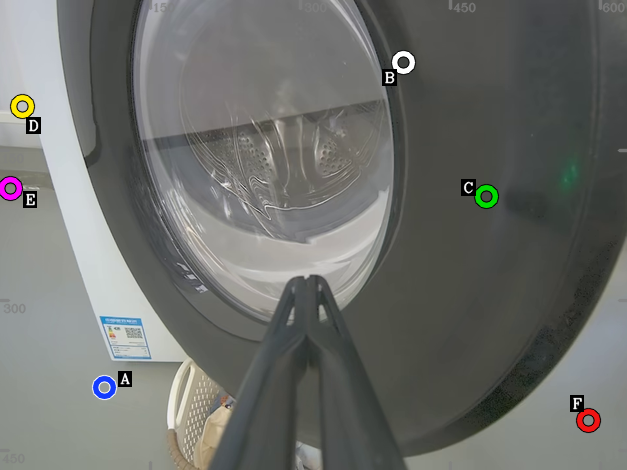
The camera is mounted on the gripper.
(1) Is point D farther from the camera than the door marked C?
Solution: Yep
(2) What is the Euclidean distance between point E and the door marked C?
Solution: 154.8 cm
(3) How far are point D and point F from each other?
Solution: 184.3 cm
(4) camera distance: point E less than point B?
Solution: Nope
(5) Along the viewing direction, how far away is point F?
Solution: 60.9 cm
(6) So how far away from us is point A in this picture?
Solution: 55.7 cm
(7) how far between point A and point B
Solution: 67.3 cm
